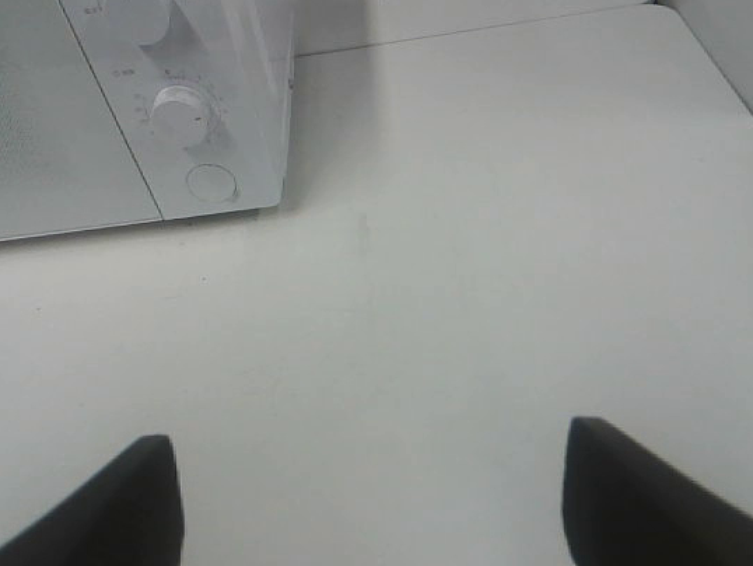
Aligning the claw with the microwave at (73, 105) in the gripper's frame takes 172 mm to the left and 24 mm up.
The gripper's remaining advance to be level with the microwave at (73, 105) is 364 mm.
